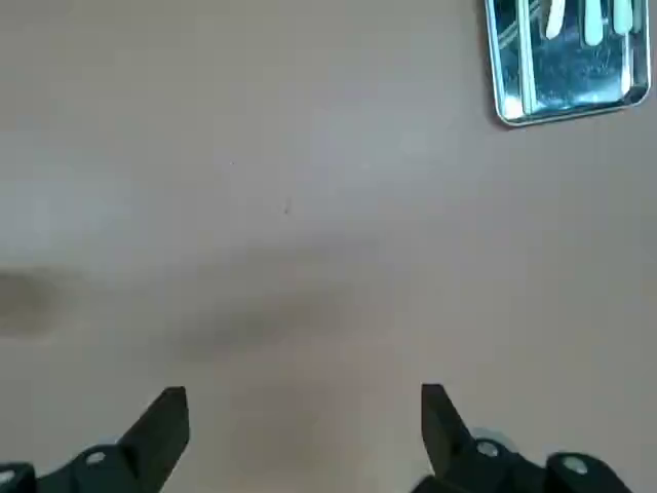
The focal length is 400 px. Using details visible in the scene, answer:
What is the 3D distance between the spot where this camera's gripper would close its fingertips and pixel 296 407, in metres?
0.502

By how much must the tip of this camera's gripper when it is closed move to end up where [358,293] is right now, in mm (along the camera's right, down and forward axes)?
(51, 12, 434)

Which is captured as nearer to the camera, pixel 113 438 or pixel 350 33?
pixel 350 33

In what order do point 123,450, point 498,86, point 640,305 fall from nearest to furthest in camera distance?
point 123,450 < point 498,86 < point 640,305

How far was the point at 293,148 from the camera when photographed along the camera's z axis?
1.850ft

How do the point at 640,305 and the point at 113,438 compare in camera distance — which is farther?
the point at 113,438

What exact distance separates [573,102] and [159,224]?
60.9cm

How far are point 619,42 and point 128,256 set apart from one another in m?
0.749

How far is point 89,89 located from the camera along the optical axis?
0.560 meters

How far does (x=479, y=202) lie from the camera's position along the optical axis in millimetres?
567

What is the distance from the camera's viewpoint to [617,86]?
537 millimetres

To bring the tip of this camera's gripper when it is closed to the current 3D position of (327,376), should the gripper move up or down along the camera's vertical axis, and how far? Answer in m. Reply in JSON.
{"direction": "down", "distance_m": 0.142}

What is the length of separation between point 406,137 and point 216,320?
1.274ft

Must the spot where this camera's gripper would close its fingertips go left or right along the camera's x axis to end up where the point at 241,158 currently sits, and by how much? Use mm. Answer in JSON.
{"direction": "left", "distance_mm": 117}

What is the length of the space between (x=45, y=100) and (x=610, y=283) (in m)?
0.858

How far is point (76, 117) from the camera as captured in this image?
0.565 metres

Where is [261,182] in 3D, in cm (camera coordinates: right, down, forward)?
(-9.9, -9.5, 57.2)

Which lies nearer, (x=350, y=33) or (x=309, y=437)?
(x=350, y=33)

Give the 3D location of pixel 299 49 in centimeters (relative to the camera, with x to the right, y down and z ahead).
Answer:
(-4.2, -27.4, 54.5)

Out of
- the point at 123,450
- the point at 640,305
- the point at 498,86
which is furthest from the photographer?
the point at 640,305

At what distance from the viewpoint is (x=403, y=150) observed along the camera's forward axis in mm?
560

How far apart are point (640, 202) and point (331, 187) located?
17.33 inches

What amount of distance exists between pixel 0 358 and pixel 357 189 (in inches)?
24.21

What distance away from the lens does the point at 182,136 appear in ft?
1.855

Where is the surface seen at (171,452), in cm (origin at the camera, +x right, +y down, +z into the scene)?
(-5.1, 6.6, 12.8)

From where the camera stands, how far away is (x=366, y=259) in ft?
1.911

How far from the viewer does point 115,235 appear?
0.588m
